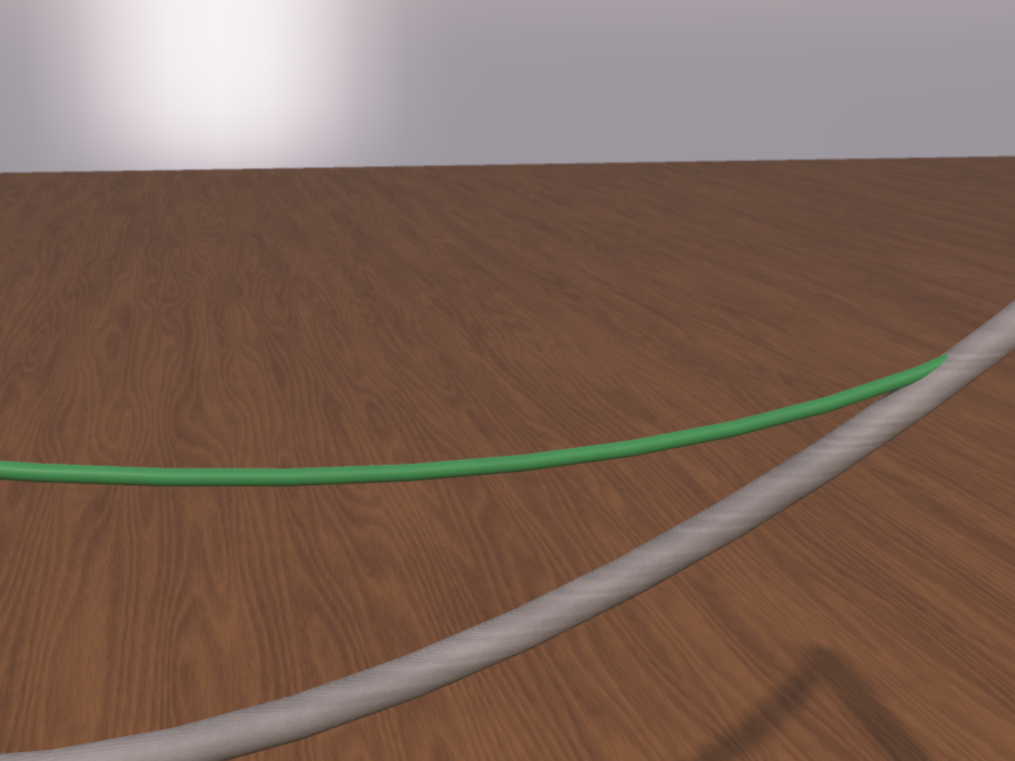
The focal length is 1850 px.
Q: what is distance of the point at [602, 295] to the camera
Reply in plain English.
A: The photo places the point at [602, 295] at a depth of 2.25 meters.
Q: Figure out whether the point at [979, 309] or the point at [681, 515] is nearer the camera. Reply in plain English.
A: Comparing the point at [681, 515] and the point at [979, 309], the smaller distance from the camera belongs to the point at [681, 515].
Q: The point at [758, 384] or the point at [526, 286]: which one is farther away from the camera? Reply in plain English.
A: Measured from the camera, the farther of the point at [758, 384] and the point at [526, 286] is the point at [526, 286].
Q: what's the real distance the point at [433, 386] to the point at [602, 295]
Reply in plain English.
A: The vector from the point at [433, 386] to the point at [602, 295] has a length of 0.61 meters.
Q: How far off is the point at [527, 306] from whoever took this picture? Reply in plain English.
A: The point at [527, 306] appears at a camera distance of 2.16 meters.
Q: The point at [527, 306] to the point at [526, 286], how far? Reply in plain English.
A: The point at [527, 306] and the point at [526, 286] are 0.17 meters apart.
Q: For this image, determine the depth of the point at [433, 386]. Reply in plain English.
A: The camera sees the point at [433, 386] at a depth of 1.68 meters.
